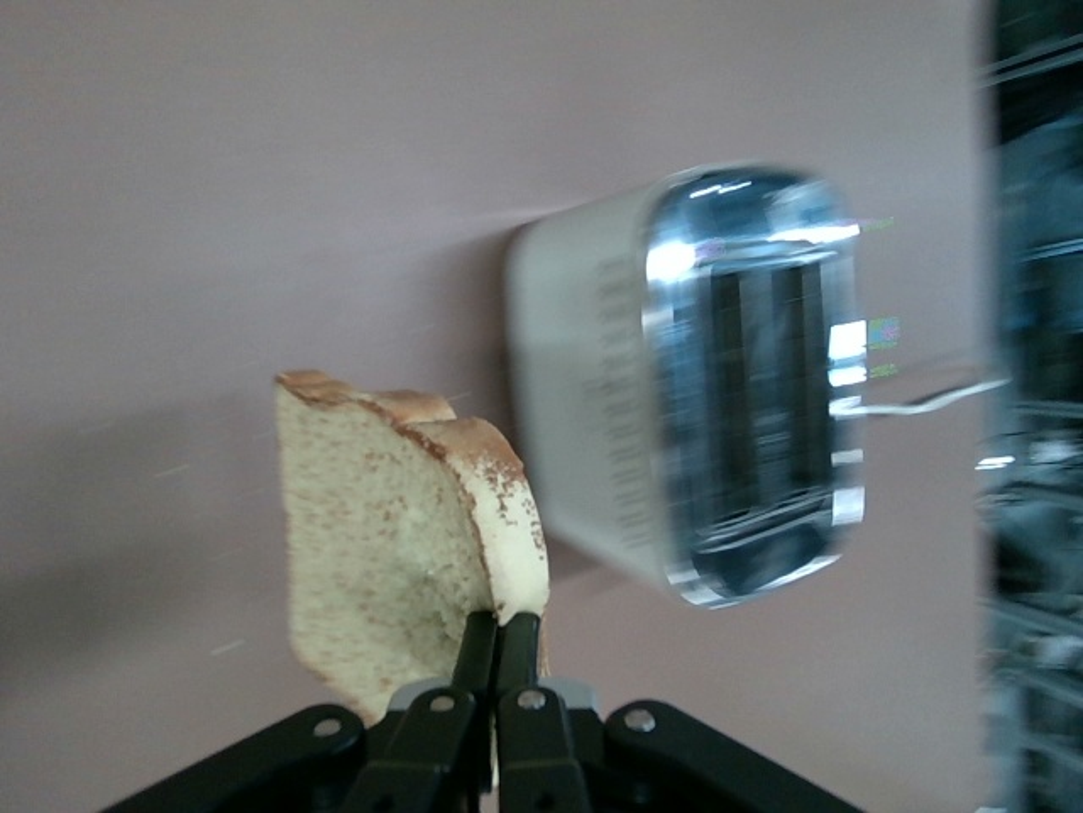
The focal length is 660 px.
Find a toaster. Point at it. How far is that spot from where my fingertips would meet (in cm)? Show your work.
Where the fingertips would meet: pixel (502, 647), depth ≈ 16.4 cm
Toaster: pixel (686, 331), depth ≈ 33.7 cm
Ahead = object depth - fingertip depth = 33.7 - 16.4 = 17.3 cm
Right of the fingertips ≈ 8.3 cm
Down from the fingertips ≈ -10.0 cm
Total distance = sqrt(ahead^2 + right^2 + down^2) = sqrt(17.3^2 + 8.3^2 + (-10.0)^2) = 21.6 cm
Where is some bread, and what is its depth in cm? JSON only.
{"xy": [412, 515], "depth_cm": 17.0}
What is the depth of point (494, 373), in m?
0.481
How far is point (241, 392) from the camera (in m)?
0.400
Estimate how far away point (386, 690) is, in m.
0.184
